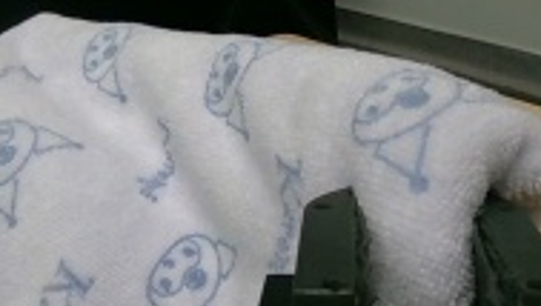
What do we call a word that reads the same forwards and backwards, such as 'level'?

A word that reads the same in both directions is called a palindrome.

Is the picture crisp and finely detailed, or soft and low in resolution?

Soft and low in resolution

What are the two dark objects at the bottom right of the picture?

Gripper fingers

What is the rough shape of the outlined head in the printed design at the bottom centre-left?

Round

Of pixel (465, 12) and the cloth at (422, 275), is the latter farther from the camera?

Nope.

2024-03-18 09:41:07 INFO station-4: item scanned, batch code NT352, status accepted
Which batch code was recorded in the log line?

NT352

